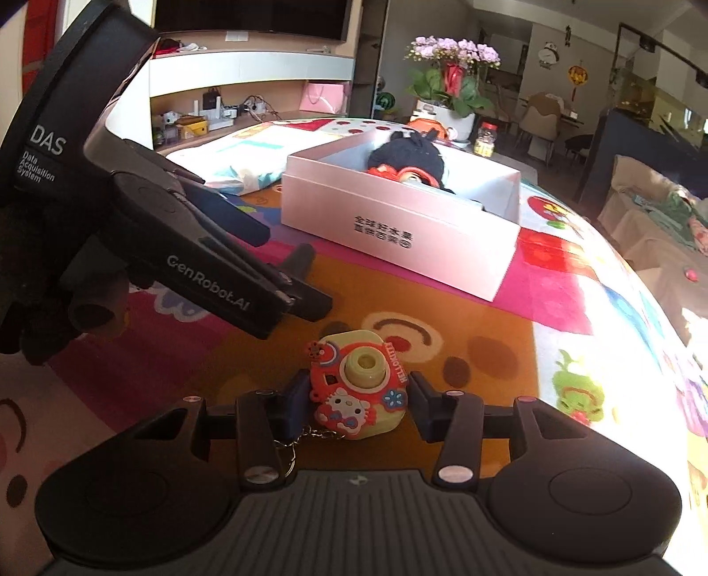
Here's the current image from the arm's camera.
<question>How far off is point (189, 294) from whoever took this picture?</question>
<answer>10.9 cm or so.</answer>
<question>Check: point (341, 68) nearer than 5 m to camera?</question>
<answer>Yes.</answer>
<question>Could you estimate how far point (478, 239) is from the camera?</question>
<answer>Roughly 22.3 cm.</answer>
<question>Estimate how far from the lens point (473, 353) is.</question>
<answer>I'd say 20.1 cm.</answer>
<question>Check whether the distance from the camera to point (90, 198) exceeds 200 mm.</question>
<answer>No.</answer>
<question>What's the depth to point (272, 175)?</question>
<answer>I'd say 36.0 cm.</answer>
